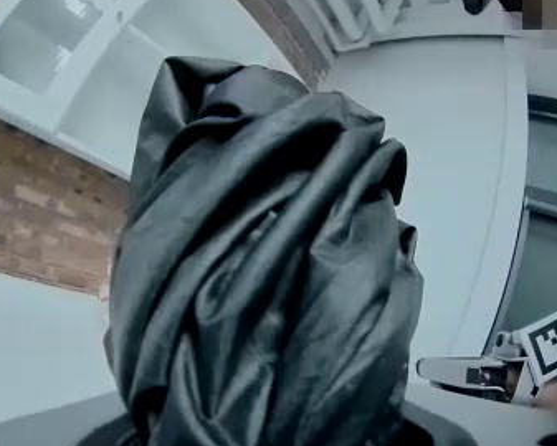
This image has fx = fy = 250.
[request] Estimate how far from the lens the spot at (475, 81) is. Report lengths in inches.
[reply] about 39.8 in
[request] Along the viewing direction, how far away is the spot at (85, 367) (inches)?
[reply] about 18.6 in
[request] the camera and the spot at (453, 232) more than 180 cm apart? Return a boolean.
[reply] false
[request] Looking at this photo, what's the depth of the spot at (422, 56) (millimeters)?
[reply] about 1240 mm
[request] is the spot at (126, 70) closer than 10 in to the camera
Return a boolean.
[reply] false
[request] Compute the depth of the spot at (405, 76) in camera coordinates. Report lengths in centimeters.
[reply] about 124.7 cm
